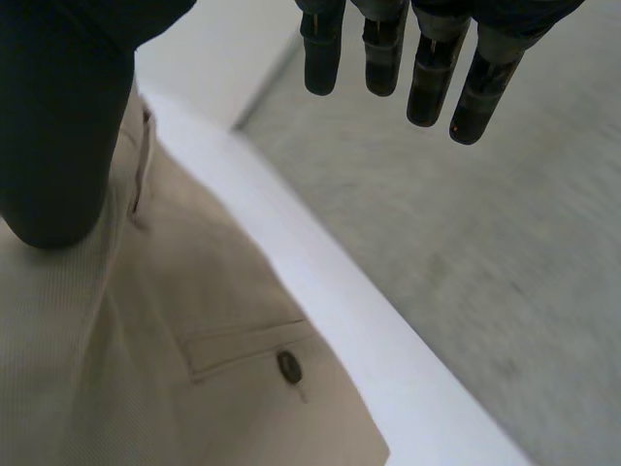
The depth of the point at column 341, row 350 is 42.9 cm.
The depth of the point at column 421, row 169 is 68.5 cm.
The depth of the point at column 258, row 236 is 54.6 cm.
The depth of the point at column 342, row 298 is 55.4 cm.
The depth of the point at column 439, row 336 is 63.0 cm.
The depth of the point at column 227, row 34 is 80.9 cm.
